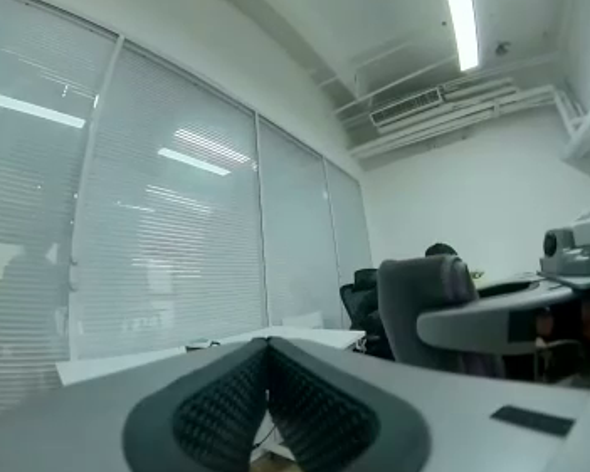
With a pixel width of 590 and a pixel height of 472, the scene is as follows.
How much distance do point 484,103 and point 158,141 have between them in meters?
3.392

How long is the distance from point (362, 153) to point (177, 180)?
2.837 meters

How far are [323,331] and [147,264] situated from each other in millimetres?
906

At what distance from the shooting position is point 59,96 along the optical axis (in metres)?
0.640

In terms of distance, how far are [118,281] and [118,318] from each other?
0.139 meters

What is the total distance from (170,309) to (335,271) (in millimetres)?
1572

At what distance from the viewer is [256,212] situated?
5.026ft

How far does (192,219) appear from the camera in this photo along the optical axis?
44.85 inches

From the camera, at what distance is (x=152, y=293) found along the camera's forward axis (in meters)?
0.922

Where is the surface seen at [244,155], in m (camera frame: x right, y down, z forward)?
(-0.315, -0.513, 1.527)

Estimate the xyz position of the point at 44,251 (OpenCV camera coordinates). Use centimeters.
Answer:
(-80.9, 7.1, 59.8)

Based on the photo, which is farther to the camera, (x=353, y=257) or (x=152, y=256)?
(x=353, y=257)

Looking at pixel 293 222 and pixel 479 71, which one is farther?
pixel 479 71

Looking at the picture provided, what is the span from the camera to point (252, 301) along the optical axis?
1387mm

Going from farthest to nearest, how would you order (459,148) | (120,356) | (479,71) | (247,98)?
(459,148) → (479,71) → (247,98) → (120,356)

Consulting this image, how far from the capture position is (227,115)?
4.776ft

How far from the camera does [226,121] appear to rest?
1.437 metres

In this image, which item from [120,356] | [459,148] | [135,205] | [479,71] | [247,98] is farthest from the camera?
[459,148]

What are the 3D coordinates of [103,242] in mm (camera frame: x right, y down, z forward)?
(-701, 38, 780)

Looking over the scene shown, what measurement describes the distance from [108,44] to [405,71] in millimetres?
3101

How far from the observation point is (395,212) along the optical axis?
3257mm

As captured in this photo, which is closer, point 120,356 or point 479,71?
point 120,356

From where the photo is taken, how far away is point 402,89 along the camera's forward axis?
9.577 feet
